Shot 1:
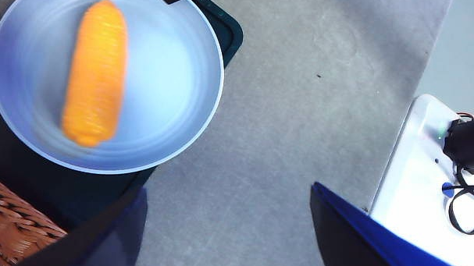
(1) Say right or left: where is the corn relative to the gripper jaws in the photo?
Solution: Left
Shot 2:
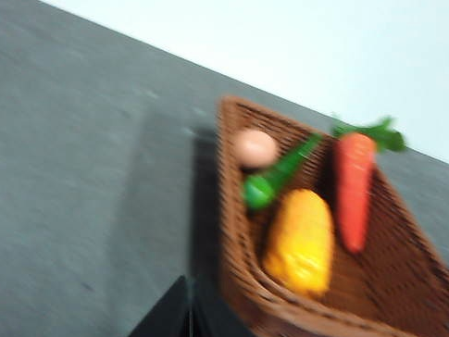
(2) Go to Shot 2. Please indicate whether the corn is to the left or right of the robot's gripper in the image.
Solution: Right
